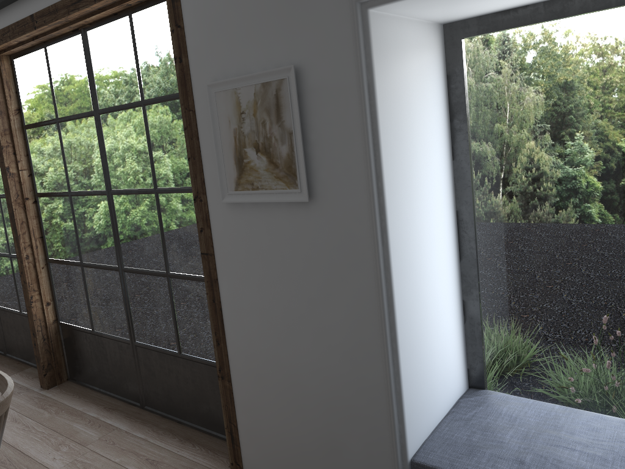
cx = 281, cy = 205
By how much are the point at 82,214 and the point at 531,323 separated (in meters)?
2.42

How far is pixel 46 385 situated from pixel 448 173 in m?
2.92

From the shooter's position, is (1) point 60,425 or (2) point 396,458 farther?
(1) point 60,425

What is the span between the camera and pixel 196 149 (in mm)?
2231

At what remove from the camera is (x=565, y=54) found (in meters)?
1.86

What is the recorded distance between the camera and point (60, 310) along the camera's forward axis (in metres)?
3.54

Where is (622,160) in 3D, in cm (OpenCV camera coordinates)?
(115, -15, 181)

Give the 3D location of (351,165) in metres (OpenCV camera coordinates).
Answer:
(0.23, -0.13, 1.78)

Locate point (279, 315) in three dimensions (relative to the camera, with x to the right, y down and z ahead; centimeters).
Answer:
(0, 43, 210)

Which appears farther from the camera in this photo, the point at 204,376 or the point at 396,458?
the point at 204,376

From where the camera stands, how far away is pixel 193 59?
7.07 ft

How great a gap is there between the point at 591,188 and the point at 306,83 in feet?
3.48

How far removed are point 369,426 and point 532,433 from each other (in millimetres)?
569

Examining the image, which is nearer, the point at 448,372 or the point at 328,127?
the point at 328,127

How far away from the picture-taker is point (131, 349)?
3075mm

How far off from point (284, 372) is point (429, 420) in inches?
22.6

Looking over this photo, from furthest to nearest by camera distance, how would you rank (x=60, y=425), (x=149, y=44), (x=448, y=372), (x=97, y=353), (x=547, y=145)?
(x=97, y=353), (x=60, y=425), (x=149, y=44), (x=448, y=372), (x=547, y=145)

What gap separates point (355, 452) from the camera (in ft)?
6.52

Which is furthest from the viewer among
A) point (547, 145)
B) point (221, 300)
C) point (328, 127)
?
point (221, 300)

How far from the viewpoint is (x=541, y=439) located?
185 centimetres

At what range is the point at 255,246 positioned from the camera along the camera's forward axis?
2123 millimetres

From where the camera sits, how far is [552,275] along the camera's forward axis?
2.02m

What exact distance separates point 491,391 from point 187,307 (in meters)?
1.44
